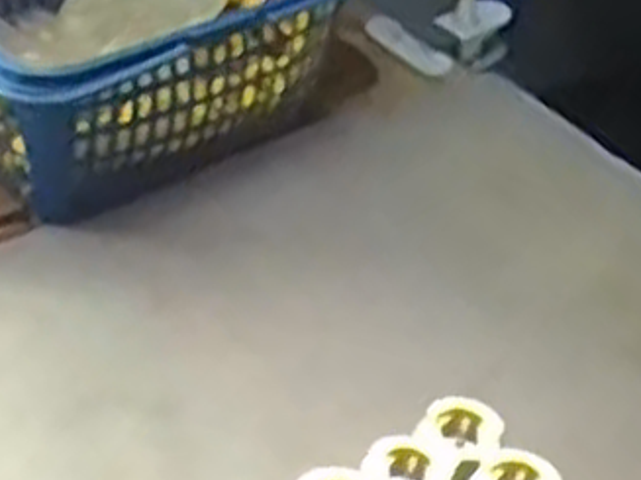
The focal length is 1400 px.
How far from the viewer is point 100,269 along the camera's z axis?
0.736 metres

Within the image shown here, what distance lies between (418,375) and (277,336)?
0.070m

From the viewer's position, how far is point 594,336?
2.350 ft

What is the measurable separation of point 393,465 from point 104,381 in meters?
0.176

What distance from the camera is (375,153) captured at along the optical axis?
813mm

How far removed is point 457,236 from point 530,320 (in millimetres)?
65

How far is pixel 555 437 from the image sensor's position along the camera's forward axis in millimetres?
658

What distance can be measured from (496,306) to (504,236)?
53 millimetres

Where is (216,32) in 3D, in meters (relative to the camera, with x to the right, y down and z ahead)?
(-0.053, -0.106, 0.711)

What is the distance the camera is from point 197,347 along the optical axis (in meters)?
0.680

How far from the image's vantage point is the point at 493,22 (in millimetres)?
951

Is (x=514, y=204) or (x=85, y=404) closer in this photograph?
(x=85, y=404)

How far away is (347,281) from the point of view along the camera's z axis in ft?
2.360

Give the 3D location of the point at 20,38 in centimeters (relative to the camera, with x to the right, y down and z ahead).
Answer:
(-16.3, -11.0, 75.2)

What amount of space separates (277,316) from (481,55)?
33.6 centimetres

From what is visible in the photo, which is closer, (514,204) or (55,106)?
(55,106)

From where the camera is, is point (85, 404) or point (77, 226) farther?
point (77, 226)

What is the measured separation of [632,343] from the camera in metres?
0.718

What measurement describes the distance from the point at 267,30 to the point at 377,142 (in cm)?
11.8

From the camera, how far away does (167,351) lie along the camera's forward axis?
0.681 metres

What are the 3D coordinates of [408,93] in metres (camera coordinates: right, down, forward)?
(0.054, -0.091, 0.874)
